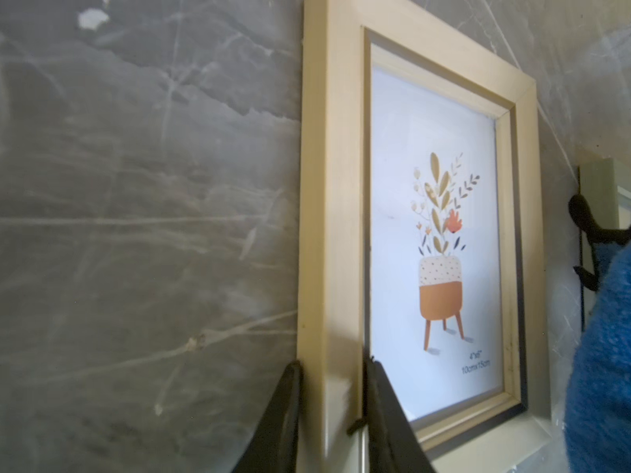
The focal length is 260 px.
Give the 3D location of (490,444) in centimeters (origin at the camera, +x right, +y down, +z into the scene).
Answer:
(8.8, 9.8, 13.2)

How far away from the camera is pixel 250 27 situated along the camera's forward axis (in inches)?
3.92

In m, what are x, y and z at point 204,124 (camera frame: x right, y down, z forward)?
(-0.038, -0.036, 0.092)

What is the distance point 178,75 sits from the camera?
89mm

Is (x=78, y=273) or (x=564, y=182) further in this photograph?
(x=564, y=182)

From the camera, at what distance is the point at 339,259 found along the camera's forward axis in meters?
0.093

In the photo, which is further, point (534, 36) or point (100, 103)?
point (534, 36)

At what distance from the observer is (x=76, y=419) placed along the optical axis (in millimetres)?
77

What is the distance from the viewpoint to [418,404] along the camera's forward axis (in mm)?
119

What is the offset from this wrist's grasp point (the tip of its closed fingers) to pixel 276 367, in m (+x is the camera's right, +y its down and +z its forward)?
(-0.018, -0.002, 0.006)

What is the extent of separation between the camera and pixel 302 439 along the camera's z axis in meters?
0.087

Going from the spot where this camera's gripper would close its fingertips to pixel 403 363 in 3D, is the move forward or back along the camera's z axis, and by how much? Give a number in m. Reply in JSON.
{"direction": "forward", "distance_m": 0.019}

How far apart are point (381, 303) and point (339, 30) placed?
0.339ft

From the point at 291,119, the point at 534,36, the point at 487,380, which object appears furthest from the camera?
the point at 534,36

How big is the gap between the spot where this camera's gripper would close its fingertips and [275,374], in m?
0.020

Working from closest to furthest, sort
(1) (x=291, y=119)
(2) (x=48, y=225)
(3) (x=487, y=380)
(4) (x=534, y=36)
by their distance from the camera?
(2) (x=48, y=225)
(1) (x=291, y=119)
(3) (x=487, y=380)
(4) (x=534, y=36)

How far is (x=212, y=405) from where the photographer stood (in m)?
0.092

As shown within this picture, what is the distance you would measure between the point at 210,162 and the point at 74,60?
44 millimetres

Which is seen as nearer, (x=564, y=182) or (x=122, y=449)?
(x=122, y=449)

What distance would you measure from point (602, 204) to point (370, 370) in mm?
270

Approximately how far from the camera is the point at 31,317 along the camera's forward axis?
7.3 centimetres

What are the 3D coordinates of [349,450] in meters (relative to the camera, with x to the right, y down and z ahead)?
(0.011, 0.064, 0.085)

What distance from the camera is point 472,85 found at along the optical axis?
13.9 cm

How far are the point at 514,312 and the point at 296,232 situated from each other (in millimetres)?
137

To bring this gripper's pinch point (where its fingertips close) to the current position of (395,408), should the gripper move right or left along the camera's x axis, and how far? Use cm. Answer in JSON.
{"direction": "right", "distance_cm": 1.8}

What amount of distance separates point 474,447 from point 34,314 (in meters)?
0.177

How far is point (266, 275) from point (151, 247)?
0.125ft
